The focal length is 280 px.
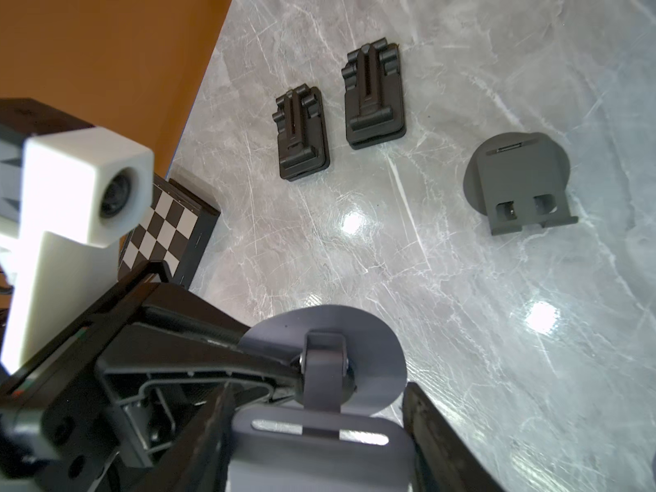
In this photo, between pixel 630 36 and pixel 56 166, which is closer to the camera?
pixel 56 166

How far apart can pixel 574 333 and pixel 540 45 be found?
0.853ft

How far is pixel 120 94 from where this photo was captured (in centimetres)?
46.5

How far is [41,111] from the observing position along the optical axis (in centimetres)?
9.0

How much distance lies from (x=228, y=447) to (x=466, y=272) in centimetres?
27.1

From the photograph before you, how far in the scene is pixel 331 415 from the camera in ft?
0.280

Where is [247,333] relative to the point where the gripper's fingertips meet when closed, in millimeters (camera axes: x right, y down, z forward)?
(-36, -10, 33)

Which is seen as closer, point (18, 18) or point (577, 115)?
point (577, 115)

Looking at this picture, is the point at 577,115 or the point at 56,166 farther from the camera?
the point at 577,115

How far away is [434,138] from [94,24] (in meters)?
0.531

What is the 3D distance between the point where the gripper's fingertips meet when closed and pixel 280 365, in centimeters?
3.7

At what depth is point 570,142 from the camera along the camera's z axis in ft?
0.855

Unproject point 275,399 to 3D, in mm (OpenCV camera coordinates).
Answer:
(-25, 69, 133)

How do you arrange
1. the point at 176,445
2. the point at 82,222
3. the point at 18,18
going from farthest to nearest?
the point at 18,18, the point at 82,222, the point at 176,445

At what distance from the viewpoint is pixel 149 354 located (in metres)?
0.111

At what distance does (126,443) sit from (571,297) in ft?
1.085

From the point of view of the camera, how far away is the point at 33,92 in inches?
15.28

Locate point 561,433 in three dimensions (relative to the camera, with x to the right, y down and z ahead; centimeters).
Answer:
(19.7, 14.7, 24.2)

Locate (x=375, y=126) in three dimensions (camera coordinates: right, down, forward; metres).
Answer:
(0.056, -0.131, 0.324)

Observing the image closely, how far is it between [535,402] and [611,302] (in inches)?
3.96

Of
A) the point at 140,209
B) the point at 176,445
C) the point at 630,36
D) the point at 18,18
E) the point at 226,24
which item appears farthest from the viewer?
the point at 226,24

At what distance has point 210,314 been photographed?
0.138 m

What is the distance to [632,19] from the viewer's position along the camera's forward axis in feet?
0.822

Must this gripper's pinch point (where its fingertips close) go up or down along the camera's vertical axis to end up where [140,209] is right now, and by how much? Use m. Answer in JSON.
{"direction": "up", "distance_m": 0.063}

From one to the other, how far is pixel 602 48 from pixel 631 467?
0.331 meters

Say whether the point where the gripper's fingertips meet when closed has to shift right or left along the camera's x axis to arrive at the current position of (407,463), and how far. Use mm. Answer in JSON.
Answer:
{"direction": "right", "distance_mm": 20}

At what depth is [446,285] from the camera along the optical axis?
0.292 m
